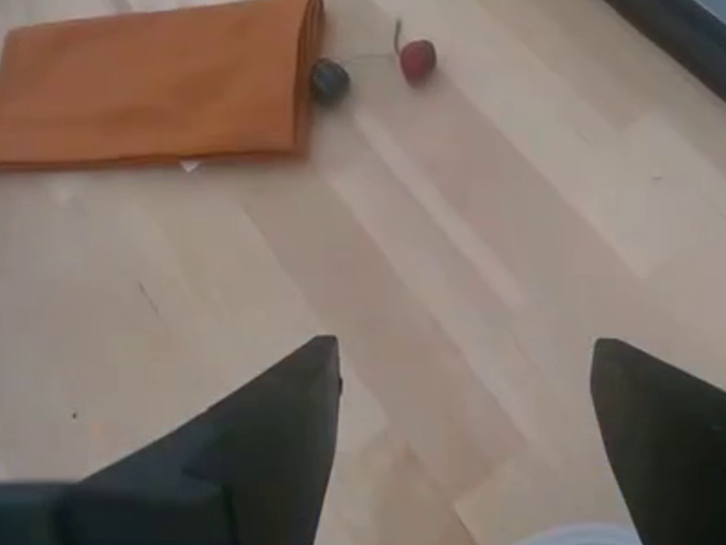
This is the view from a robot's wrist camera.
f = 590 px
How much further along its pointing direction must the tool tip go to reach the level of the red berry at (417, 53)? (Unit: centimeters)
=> 26.5
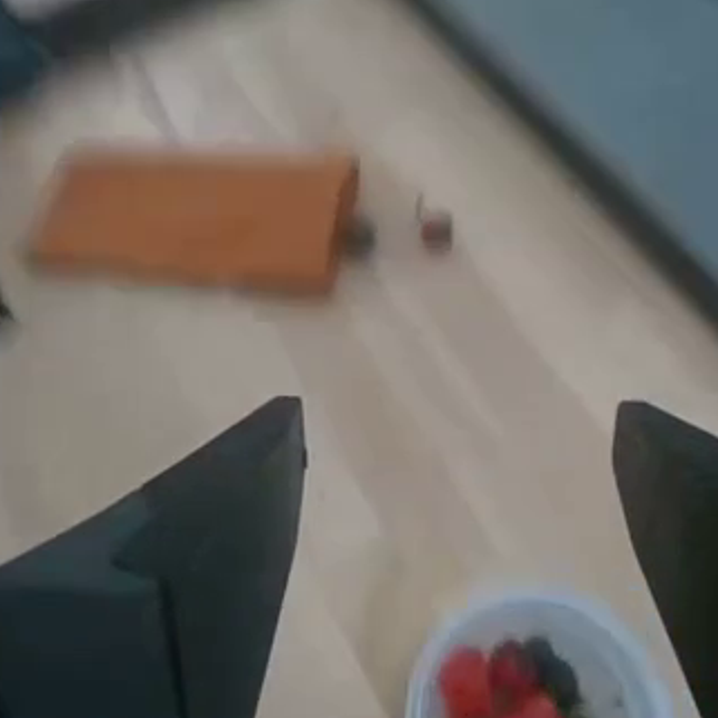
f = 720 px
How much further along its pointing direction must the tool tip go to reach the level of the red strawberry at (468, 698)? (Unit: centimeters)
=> 14.9
